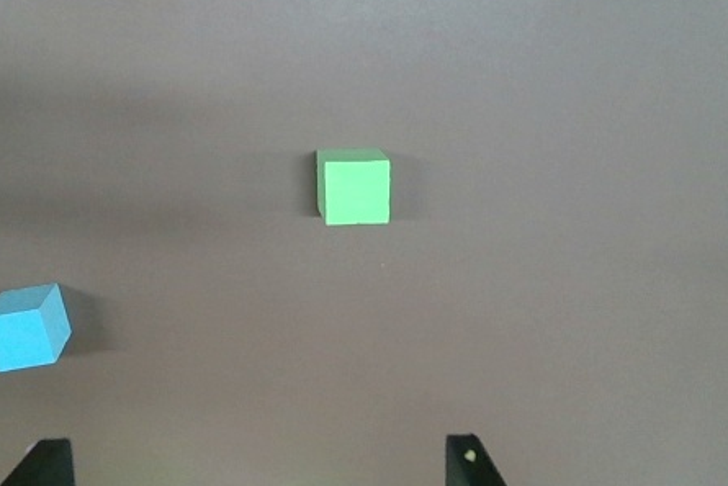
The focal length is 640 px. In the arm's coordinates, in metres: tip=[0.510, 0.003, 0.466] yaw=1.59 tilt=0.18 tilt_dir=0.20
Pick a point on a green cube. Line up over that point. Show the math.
Green cube: at (352, 174)
Going straight down, the gripper lands at: (271, 137)
Error right in the image ≈ 0.072 m
Error up in the image ≈ -0.025 m
Image right, in the arm's axes = (cos(yaw), sin(yaw)) = (cos(1.59), sin(1.59)) = (-0.019, 1.000)
Image up, in the arm's axes = (-sin(yaw), cos(yaw)) = (-1.000, -0.019)
Move = error right × image right + error up × image up = 0.072 × (-0.019, 1.000) + (-0.025) × (-1.000, -0.019) = (0.024, 0.072) m
Goal = tip + move = (0.510, 0.003) + (0.024, 0.072) = (0.534, 0.075) m
Distance to move = √(0.024² + 0.072²) = 0.076 m
Lined up to begin with (within 0.02 m)? 0.076 ≥ 0.02, so no
